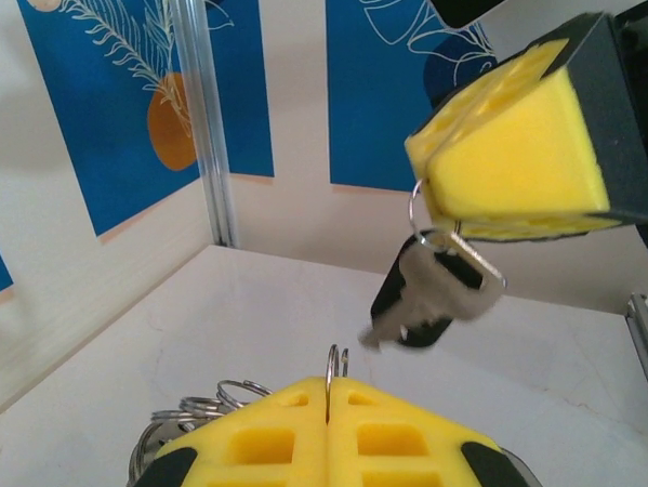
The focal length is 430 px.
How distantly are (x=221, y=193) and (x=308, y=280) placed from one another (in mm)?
268

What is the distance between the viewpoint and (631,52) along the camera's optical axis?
0.128 metres

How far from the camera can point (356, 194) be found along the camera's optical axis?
29.31 inches

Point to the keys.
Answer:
(436, 294)

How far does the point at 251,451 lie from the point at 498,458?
0.039 metres

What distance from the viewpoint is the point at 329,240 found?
809mm

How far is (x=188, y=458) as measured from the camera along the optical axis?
0.201ft

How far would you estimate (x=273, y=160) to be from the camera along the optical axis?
0.775 m

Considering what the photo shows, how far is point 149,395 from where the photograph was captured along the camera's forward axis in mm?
509

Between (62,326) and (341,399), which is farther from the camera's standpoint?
(62,326)

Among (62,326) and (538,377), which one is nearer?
(538,377)

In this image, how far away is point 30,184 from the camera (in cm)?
50.5

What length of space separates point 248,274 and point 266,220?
14.7cm

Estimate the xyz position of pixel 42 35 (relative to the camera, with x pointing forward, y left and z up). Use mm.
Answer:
(493, 331, 245)

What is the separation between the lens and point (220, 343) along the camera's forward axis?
58.5 cm

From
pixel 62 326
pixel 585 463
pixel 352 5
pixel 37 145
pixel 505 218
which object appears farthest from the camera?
pixel 352 5

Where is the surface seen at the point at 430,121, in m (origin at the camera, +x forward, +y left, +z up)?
(0.133, -0.033, 0.038)

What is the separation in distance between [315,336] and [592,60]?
0.524m
